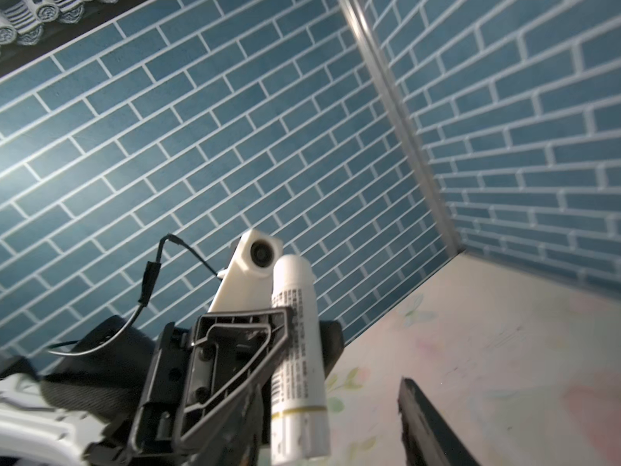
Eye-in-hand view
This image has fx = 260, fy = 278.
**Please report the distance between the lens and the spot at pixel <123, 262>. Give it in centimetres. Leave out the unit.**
60

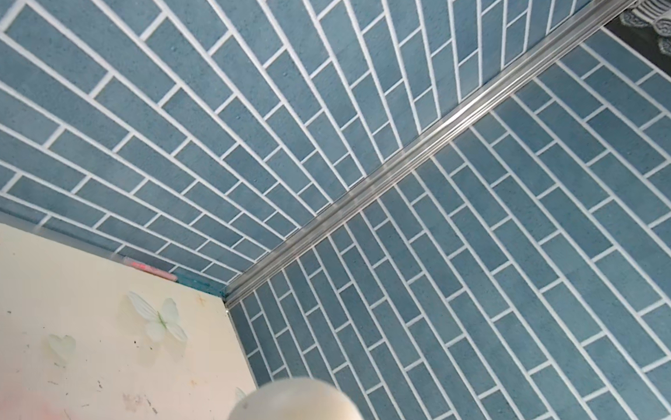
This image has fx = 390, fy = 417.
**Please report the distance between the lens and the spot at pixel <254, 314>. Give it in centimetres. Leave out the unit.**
83

